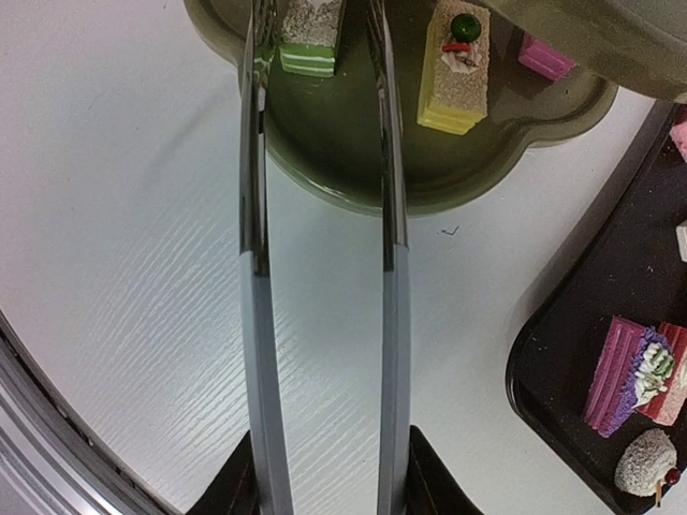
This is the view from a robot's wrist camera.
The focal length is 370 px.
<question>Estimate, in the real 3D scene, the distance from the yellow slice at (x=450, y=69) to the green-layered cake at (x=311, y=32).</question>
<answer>65 millimeters.</answer>
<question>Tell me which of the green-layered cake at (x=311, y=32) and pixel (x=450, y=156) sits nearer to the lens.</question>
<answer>The green-layered cake at (x=311, y=32).</answer>
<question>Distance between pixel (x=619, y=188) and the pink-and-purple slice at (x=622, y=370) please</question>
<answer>116 millimeters.</answer>
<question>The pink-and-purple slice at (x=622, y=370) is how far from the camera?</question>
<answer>170 millimeters.</answer>
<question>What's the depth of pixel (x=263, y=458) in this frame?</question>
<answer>71 millimeters.</answer>
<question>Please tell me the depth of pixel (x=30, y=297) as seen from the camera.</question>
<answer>188 millimeters.</answer>
